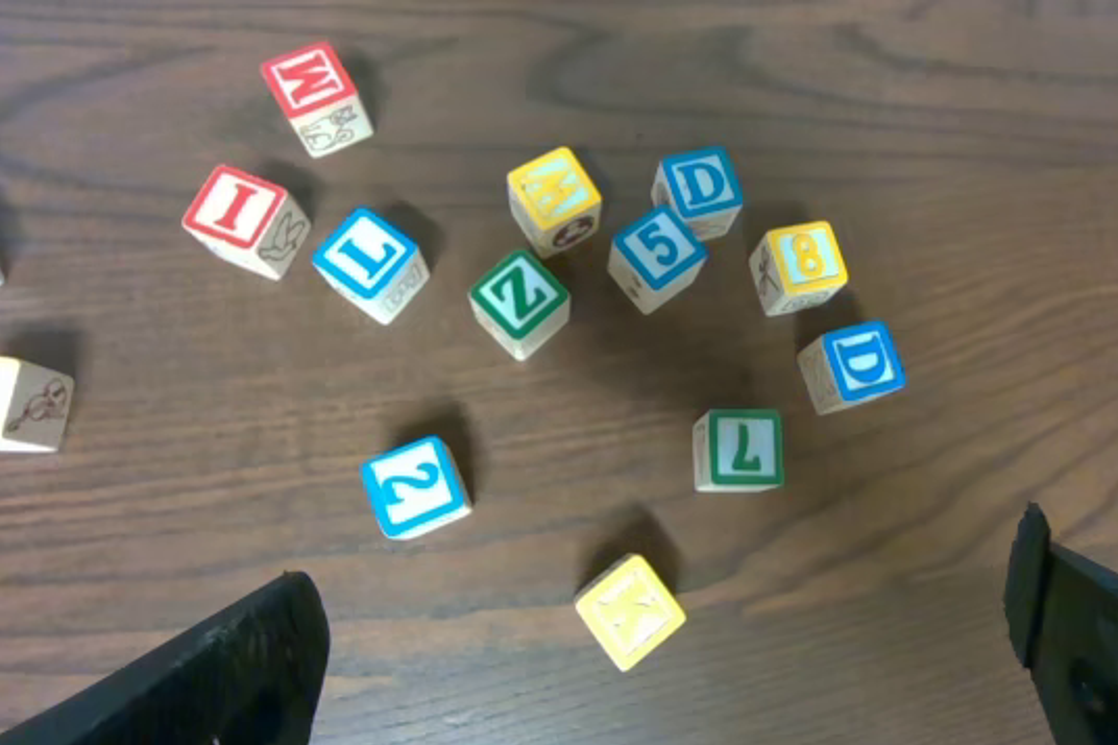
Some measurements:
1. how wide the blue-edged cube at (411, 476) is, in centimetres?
3.2cm.
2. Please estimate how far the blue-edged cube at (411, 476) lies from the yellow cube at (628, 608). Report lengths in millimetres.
93mm.
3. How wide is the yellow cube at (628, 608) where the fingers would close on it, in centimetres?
3.1cm.
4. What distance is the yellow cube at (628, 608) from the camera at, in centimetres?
24.8cm.
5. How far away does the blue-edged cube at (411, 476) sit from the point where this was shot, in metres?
0.248m.
